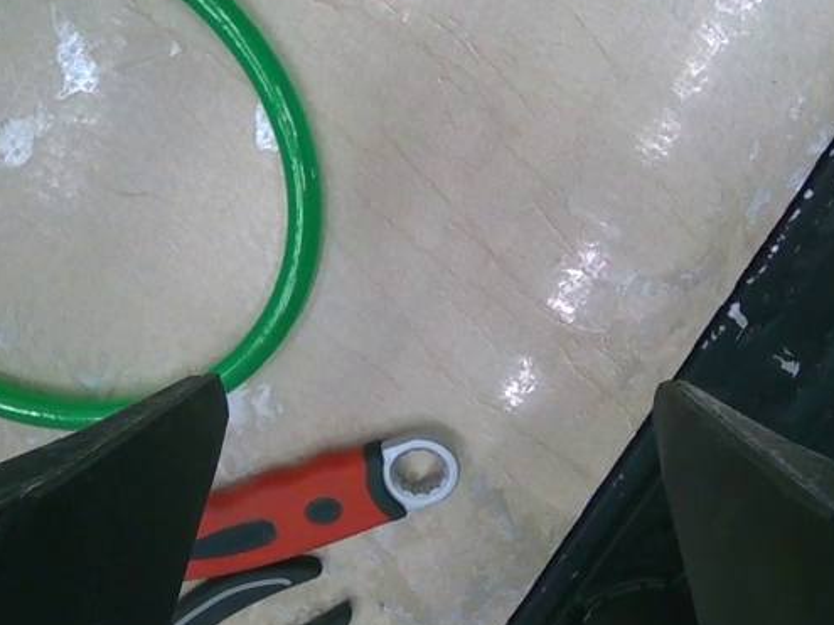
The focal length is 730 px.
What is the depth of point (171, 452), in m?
0.12
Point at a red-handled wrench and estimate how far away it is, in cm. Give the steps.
Location: (304, 506)
Opposite edges: (304, 463), (329, 542)
Span in pixels = sqrt((329 - 304)^2 + (542 - 463)^2) = 83 px
Real span ≈ 3.4 cm
Depth = focal length * real span / span in pixels = 730 * 3.4 / 83 = 29.9 cm
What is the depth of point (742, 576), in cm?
10.1
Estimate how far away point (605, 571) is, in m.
0.30
